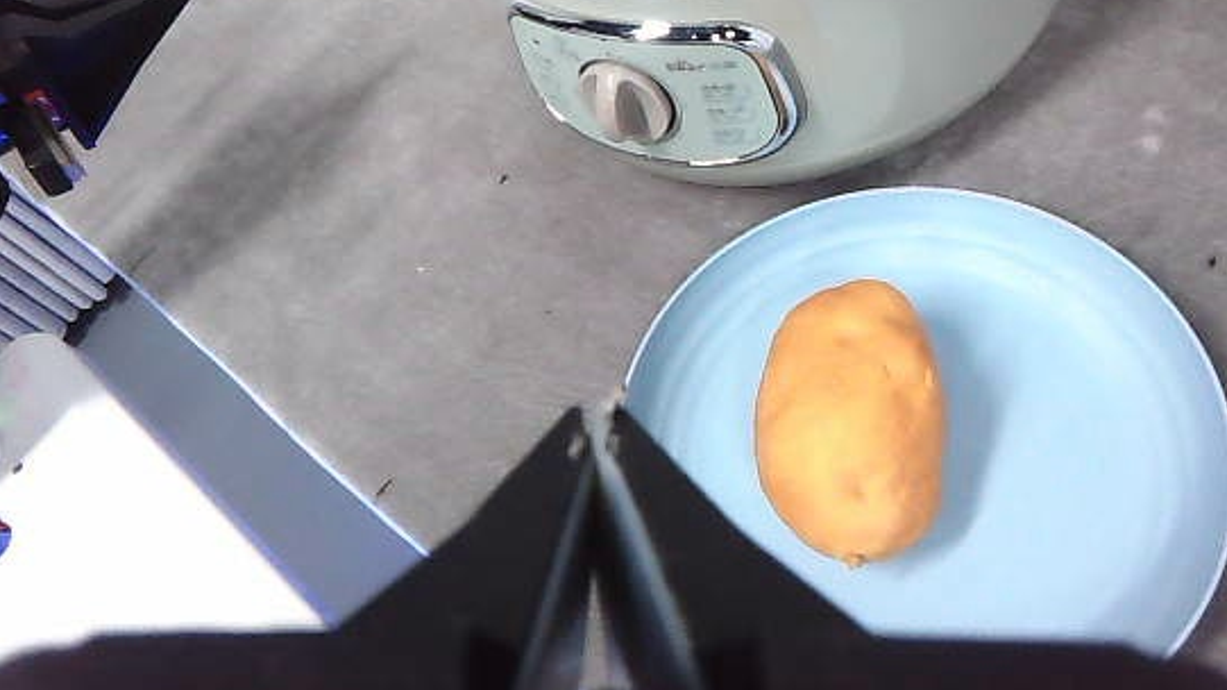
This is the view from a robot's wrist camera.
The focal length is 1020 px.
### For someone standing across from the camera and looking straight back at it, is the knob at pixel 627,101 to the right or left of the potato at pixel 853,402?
Right

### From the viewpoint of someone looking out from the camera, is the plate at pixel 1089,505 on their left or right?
Right

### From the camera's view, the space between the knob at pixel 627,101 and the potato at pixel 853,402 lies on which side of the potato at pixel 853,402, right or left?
Left

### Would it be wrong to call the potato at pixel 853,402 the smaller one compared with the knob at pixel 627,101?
Yes

